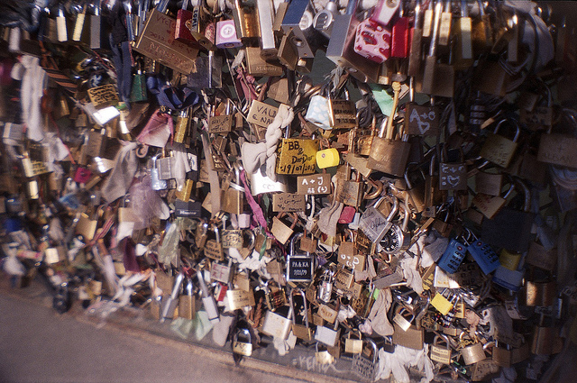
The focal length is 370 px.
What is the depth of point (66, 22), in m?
0.495
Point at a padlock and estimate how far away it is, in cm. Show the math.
Position in the image: (389, 146)
Opposite edges: (388, 173), (395, 82)
Span in the image = sqrt((395 - 388)^2 + (173 - 82)^2) = 91 px
Real span ≈ 9.0 cm
Depth = focal length * real span / span in the image = 370 * 9.0 / 91 = 36.6 cm
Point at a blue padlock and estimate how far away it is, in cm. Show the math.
Position in the image: (483, 255)
Opposite edges: (469, 232), (495, 269)
Span in the image = sqrt((495 - 469)^2 + (269 - 232)^2) = 45 px
Real span ≈ 5.0 cm
Depth = focal length * real span / span in the image = 370 * 5.0 / 45 = 41.1 cm
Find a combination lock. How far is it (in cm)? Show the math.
Position in the image: (397, 236)
Opposite edges: (389, 253), (408, 210)
Span in the image = sqrt((408 - 389)^2 + (253 - 210)^2) = 47 px
Real span ≈ 5.5 cm
Depth = focal length * real span / span in the image = 370 * 5.5 / 47 = 43.3 cm
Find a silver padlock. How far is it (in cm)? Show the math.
Position in the image: (299, 265)
Opposite edges: (294, 236), (303, 281)
Span in the image = sqrt((303 - 294)^2 + (281 - 236)^2) = 46 px
Real span ≈ 6.4 cm
Depth = focal length * real span / span in the image = 370 * 6.4 / 46 = 51.5 cm
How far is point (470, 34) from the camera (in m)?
0.309
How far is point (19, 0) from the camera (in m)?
0.512
